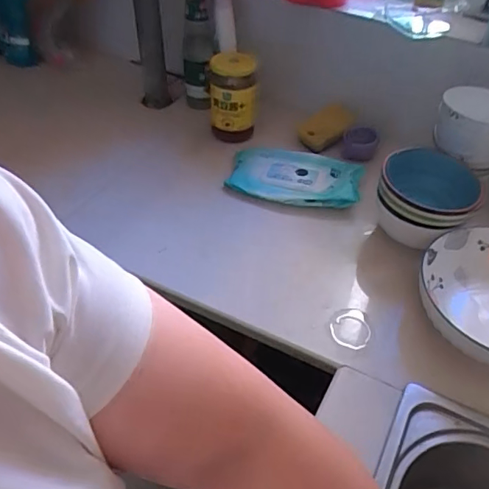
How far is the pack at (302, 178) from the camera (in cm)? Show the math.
Opposite edges: (233, 167), (359, 192)
Real size ≈ 23.3 cm
Size in the image = √((359 - 233)² + (192 - 167)²) = 128 px
Focal length ≈ 490 px
Depth = focal length · real size / size in the image = 490 · 23.3 / 128 = 89.2 cm
